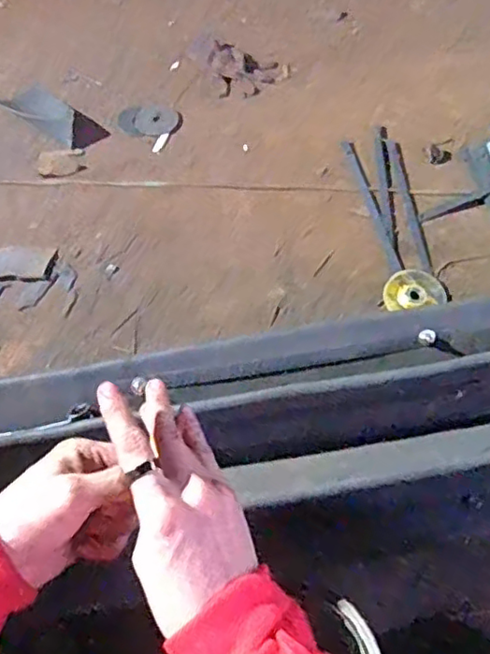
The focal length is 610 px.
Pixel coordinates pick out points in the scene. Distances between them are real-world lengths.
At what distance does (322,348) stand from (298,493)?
0.153 metres

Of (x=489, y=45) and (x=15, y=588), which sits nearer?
(x=15, y=588)

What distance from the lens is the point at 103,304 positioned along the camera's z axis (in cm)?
97.9

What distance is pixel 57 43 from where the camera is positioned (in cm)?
127.3

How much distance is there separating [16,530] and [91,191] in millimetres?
830

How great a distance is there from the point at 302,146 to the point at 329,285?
0.308 m

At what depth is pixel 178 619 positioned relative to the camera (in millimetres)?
345

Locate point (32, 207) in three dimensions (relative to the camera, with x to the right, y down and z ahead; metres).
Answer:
(-0.388, -0.218, 1.074)

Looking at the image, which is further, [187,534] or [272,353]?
[272,353]

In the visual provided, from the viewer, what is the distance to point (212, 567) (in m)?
0.345

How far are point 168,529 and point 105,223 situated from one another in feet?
2.630

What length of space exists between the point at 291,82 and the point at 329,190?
11.30 inches

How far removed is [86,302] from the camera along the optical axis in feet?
3.213

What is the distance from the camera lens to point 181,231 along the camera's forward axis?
3.432 ft

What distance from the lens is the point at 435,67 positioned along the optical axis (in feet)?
4.025

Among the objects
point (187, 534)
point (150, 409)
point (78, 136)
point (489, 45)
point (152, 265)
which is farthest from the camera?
point (489, 45)

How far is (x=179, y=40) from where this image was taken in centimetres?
128.7

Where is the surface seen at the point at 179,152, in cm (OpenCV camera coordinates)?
(-12.7, -33.7, 113.2)

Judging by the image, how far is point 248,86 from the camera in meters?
1.195

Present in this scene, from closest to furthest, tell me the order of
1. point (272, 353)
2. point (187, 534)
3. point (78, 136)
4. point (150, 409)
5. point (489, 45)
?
point (187, 534), point (150, 409), point (272, 353), point (78, 136), point (489, 45)

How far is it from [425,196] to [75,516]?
87.0cm

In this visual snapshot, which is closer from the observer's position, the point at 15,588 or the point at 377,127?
the point at 15,588

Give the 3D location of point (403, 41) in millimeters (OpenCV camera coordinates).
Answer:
(346, -621, 1266)
